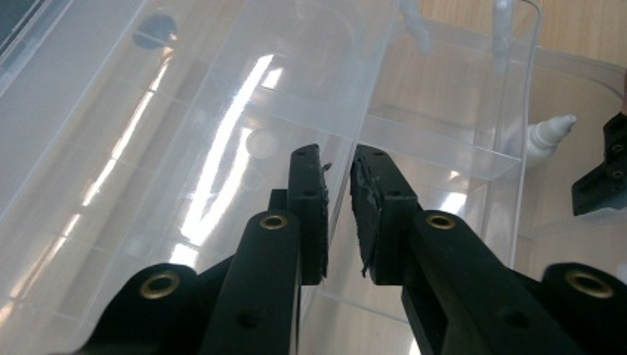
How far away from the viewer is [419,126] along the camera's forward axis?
31.7 centimetres

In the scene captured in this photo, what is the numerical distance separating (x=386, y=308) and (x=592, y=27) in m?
0.385

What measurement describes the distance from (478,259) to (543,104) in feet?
1.129

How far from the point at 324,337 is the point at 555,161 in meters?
0.268

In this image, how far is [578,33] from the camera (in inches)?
13.93

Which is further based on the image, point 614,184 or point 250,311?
point 614,184

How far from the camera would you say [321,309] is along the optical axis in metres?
0.260

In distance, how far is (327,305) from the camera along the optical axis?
261 millimetres

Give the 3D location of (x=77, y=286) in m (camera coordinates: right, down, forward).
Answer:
(-0.192, 0.090, 0.260)

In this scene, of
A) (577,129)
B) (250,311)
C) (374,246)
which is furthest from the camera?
(577,129)

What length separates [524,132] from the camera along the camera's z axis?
0.829 feet

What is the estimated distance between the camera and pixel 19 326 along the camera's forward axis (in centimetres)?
25.5

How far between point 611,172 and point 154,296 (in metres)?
0.265

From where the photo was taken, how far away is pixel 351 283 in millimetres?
267

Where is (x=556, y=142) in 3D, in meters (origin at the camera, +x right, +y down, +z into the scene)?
(0.182, -0.025, 0.237)

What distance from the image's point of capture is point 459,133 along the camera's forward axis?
0.313 metres

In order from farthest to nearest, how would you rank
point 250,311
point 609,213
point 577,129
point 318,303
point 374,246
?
point 577,129 → point 318,303 → point 609,213 → point 374,246 → point 250,311

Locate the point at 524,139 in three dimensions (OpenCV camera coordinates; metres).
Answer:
(0.166, -0.029, 0.249)

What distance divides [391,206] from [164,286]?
53mm

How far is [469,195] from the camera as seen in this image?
0.285 metres

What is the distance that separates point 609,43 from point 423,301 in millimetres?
443

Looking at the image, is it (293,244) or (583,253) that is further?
(583,253)

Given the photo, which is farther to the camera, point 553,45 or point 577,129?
point 553,45
